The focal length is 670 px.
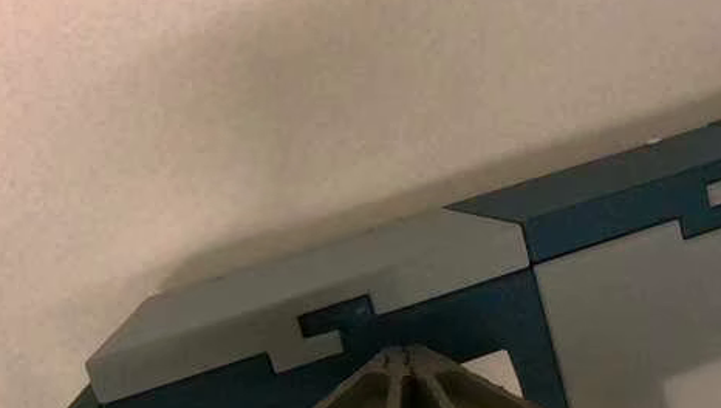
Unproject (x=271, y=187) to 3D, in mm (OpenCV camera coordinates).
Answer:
(-30, -5, 228)

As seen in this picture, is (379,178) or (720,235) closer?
(720,235)

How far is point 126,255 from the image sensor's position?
0.222m

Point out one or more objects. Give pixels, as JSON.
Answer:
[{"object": "white knob", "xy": [494, 371]}]

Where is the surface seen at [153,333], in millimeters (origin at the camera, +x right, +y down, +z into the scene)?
(-46, 29, 147)

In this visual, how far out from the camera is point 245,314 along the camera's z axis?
0.464 feet

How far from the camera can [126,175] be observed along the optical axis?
222 mm

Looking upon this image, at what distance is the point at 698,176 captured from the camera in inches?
6.10

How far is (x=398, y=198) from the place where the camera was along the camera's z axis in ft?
0.766

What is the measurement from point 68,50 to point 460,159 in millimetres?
134

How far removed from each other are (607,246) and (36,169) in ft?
0.575

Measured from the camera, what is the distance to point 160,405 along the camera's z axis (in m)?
0.139

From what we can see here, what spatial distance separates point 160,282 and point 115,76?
6.9cm

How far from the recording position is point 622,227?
15.3 cm

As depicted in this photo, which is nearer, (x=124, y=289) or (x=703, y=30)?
(x=124, y=289)

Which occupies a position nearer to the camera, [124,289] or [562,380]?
[562,380]

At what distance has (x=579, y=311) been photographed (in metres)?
0.152

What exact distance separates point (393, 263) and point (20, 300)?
0.459 feet
